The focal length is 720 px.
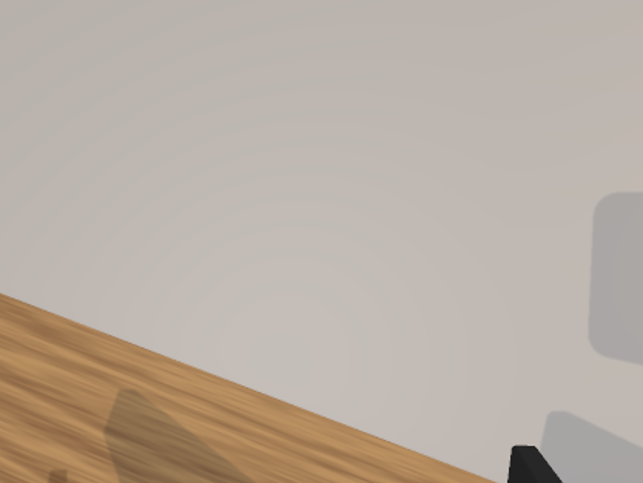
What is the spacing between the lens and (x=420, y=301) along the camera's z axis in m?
0.192

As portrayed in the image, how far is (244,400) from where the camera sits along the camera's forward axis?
184 mm

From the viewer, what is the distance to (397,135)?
8.16 inches

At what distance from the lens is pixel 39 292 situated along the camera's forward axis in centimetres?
19.3

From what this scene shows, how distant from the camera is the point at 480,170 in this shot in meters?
0.204

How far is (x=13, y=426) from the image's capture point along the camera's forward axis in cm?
18.2

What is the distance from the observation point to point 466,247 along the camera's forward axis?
196mm

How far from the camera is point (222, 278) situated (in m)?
0.194
